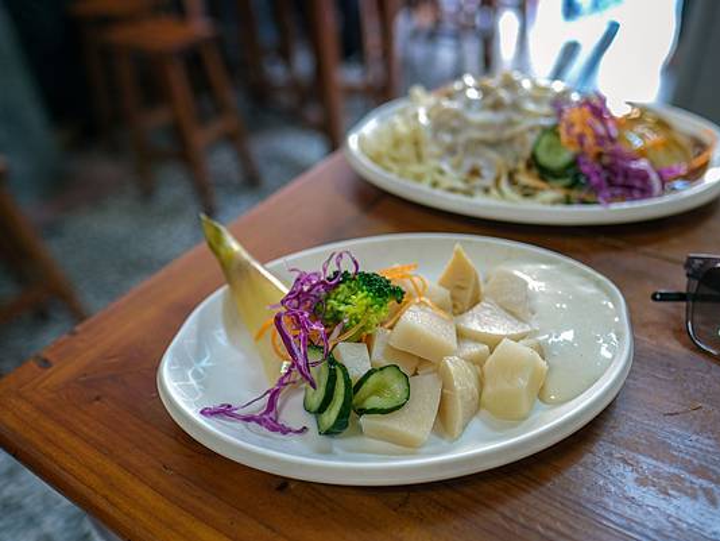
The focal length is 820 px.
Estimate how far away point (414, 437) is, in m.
0.403
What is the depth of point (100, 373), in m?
0.475
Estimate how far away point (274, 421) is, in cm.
42.1
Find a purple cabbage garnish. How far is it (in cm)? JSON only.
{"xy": [610, 154], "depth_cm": 62.4}
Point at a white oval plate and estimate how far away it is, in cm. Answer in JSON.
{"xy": [356, 456], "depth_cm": 40.4}
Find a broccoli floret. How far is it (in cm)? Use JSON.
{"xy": [360, 301], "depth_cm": 43.8}
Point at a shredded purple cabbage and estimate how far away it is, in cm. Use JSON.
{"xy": [293, 342], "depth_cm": 43.4}
